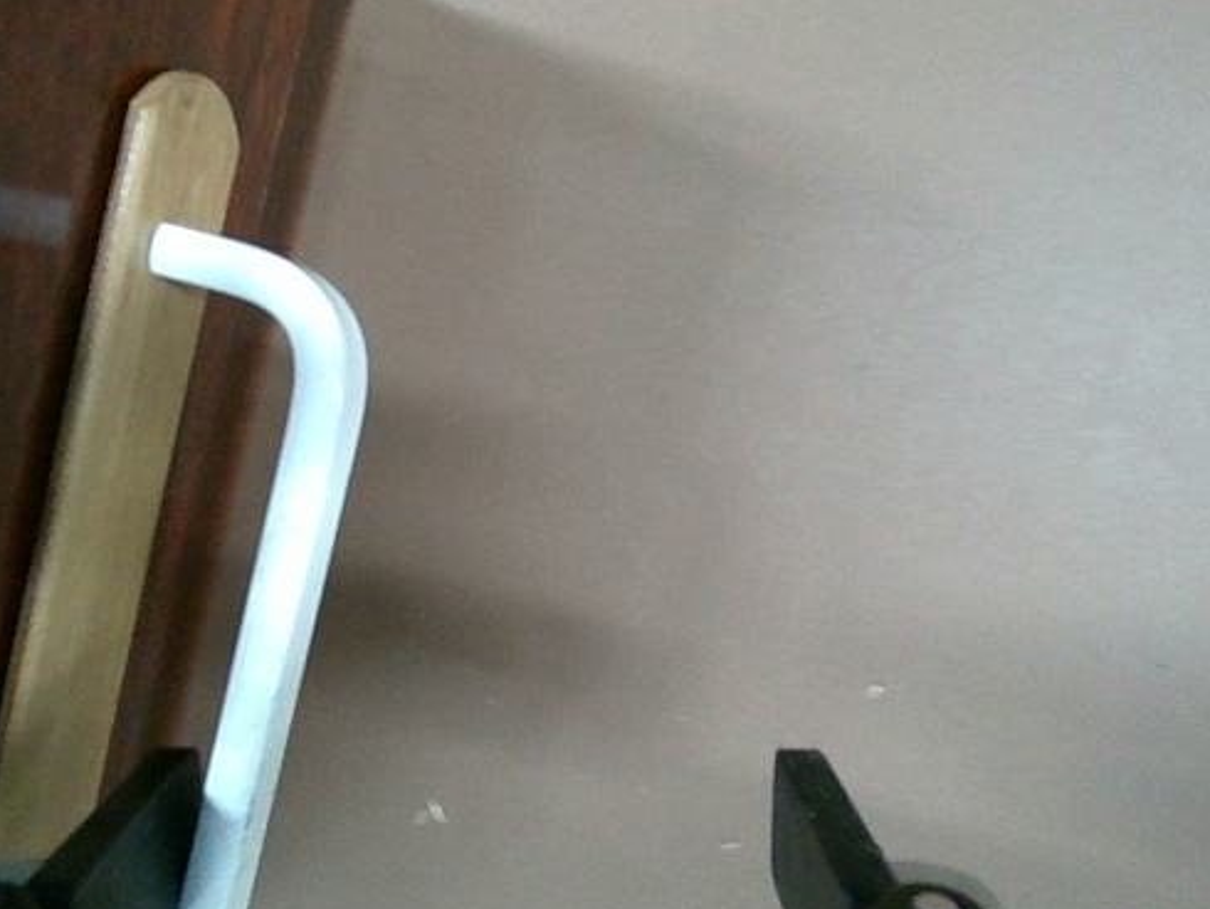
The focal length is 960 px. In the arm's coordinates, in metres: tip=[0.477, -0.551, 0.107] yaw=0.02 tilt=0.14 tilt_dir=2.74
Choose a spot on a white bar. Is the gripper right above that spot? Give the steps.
White bar: pixel (285, 576)
Going straight down, the gripper lands at: (569, 639)
Error right in the image ≈ -0.022 m
Error up in the image ≈ 0.044 m
Image right, in the arm's axes = (cos(yaw), sin(yaw)) = (cos(0.02), sin(0.02)) = (1.000, 0.020)
Image up, in the arm's axes = (-sin(yaw), cos(yaw)) = (-0.020, 1.000)
Move = error right × image right + error up × image up = -0.022 × (1.000, 0.020) + 0.044 × (-0.020, 1.000) = (-0.023, 0.044) m
Goal = tip + move = (0.477, -0.551) + (-0.023, 0.044) = (0.454, -0.507) m
Distance to move = √((-0.023)² + 0.044²) = 0.050 m
Lined up (within 0.02 m)? 0.050 ≥ 0.02, so no
